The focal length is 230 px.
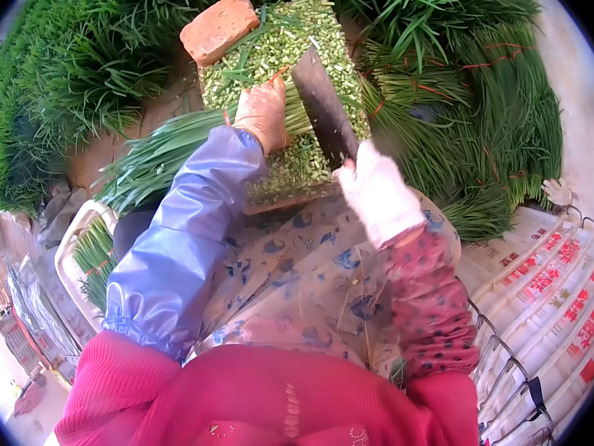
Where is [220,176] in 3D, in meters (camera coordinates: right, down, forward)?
(-0.088, -0.054, 0.250)

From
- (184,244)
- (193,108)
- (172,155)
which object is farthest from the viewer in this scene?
(193,108)

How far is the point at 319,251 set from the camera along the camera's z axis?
0.407 m

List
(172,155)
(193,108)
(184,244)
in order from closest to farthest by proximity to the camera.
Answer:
(184,244) → (172,155) → (193,108)

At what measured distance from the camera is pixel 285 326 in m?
0.312

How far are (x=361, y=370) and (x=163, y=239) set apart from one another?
0.277 m

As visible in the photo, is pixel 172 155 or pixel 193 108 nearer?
pixel 172 155

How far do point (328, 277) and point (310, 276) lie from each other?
0.104ft

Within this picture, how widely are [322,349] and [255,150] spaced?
293 mm

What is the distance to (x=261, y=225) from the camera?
69.9 centimetres

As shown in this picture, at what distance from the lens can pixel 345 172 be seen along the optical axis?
283 millimetres

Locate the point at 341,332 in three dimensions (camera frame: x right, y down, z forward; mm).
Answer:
(79, 190, 361)

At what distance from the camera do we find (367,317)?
34.1 cm

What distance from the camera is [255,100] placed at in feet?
0.985

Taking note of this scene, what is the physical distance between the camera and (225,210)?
26.6 centimetres

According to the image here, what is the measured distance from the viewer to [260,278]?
448mm

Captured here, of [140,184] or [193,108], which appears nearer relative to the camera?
[140,184]

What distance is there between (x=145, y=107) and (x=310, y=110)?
68.5 cm

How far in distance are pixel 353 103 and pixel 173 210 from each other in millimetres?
355

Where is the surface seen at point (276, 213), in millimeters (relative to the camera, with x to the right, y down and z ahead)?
(-66, -29, 739)

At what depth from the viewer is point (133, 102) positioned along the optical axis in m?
0.599

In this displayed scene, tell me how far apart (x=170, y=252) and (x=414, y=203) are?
0.921 feet
